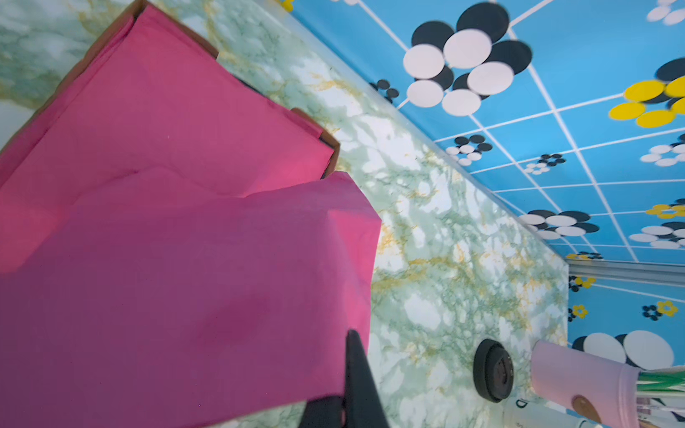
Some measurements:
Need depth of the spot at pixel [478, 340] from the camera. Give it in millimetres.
Around 523 millimetres
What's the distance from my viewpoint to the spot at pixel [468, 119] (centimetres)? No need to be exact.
Around 45 centimetres
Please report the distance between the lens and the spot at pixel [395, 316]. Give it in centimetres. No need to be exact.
Around 41 centimetres
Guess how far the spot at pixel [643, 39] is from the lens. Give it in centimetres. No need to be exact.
Around 27 centimetres
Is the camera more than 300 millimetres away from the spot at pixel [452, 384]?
Yep
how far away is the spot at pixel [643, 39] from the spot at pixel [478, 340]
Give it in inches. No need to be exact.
Around 18 inches
